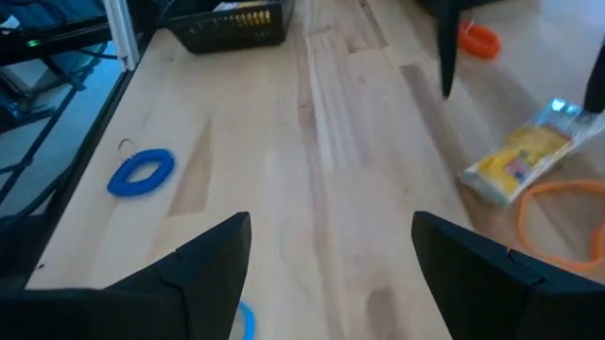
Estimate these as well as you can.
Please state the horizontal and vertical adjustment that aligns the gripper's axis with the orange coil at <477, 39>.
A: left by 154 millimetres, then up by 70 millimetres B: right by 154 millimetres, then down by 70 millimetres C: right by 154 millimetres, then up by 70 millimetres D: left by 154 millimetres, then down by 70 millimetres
C: right by 154 millimetres, then up by 70 millimetres

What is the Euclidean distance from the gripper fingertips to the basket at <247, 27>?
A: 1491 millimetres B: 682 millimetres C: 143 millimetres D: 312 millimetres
D: 312 millimetres

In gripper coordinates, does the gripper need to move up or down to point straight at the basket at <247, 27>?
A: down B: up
B: up

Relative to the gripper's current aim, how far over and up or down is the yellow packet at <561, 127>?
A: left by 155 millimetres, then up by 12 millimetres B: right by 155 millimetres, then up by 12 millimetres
B: right by 155 millimetres, then up by 12 millimetres

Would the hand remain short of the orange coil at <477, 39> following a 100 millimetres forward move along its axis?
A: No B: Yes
B: Yes

